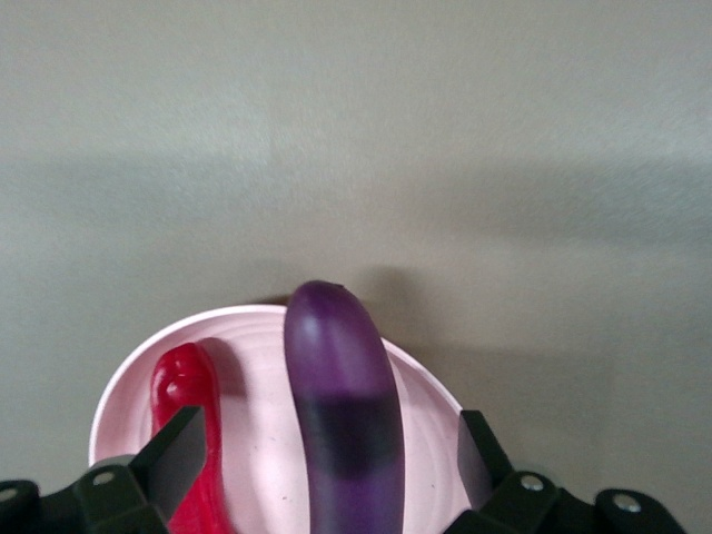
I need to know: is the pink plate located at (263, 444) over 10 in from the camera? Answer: nope
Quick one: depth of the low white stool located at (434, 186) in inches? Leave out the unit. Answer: no low white stool in view
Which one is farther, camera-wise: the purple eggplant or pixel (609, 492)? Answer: purple eggplant
